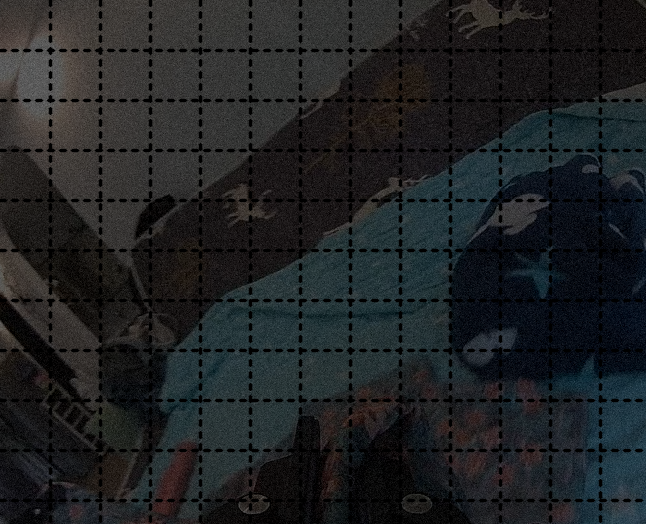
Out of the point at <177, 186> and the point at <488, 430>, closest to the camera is the point at <488, 430>.
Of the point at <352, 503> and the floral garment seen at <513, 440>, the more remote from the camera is the floral garment seen at <513, 440>.
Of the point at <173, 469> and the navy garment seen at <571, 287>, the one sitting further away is the point at <173, 469>.
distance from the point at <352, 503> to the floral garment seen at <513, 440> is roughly 8.2in
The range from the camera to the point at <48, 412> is 135.7in.
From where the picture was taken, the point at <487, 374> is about 11.6in away.
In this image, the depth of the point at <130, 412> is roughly 51.0in.
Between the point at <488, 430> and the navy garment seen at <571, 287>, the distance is 4.8in.
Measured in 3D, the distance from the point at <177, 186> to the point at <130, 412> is 36.4in.
